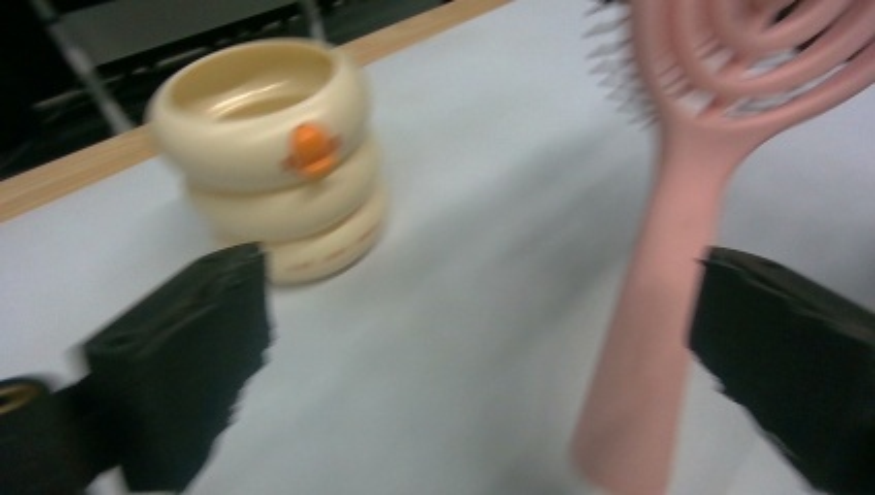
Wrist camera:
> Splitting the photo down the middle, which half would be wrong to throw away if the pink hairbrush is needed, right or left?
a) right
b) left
a)
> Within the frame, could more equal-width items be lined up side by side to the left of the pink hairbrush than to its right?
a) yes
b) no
a)
